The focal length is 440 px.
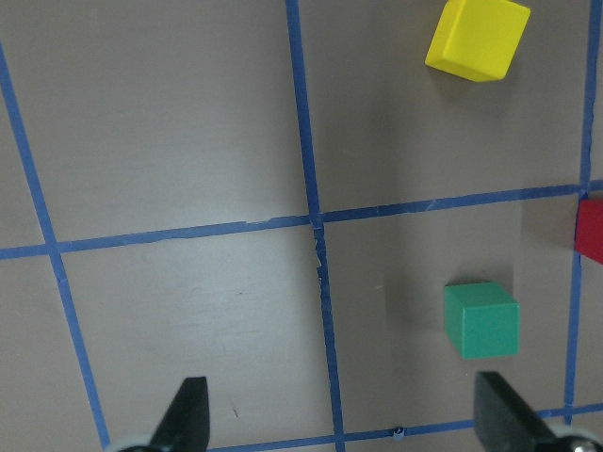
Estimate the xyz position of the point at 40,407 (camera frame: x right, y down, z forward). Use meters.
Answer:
(-0.265, 0.181, 0.437)

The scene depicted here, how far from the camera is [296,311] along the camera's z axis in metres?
0.416

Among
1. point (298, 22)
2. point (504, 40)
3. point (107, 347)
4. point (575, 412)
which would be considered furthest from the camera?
point (575, 412)

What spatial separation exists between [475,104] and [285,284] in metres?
0.229

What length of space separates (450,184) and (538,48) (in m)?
0.129

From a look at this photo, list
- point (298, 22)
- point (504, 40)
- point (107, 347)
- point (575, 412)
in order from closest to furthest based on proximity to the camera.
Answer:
point (504, 40), point (298, 22), point (107, 347), point (575, 412)

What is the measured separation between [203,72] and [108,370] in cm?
29.8

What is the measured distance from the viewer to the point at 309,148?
14.78 inches

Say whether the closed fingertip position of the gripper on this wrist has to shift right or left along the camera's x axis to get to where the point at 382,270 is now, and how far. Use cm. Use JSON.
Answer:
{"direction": "right", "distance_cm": 6.0}

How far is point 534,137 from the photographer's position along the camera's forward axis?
1.241 ft

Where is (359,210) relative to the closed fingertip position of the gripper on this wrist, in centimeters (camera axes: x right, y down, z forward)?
(3.7, -7.3, 23.1)

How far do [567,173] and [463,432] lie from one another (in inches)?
11.06

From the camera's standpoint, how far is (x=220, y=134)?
1.215ft

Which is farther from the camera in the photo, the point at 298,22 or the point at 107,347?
the point at 107,347

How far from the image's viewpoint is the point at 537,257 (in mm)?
408

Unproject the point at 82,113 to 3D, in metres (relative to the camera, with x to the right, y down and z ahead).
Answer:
(-0.184, -0.095, 0.363)

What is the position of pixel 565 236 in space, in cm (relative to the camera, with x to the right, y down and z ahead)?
(24.2, 0.8, 40.4)

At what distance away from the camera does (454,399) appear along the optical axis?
44.7 cm

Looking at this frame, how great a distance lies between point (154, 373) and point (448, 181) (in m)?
0.335

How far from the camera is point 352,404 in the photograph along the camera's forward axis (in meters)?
0.445

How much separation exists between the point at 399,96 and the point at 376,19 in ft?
0.207

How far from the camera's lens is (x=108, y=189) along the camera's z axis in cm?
38.1

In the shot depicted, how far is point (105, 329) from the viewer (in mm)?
416

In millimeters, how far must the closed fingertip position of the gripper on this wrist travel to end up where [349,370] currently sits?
289

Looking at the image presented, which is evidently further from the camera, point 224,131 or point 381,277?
point 381,277

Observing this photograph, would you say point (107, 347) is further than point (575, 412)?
No

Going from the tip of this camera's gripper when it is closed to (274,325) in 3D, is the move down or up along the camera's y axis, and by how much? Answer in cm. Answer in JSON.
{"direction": "down", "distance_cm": 3.6}
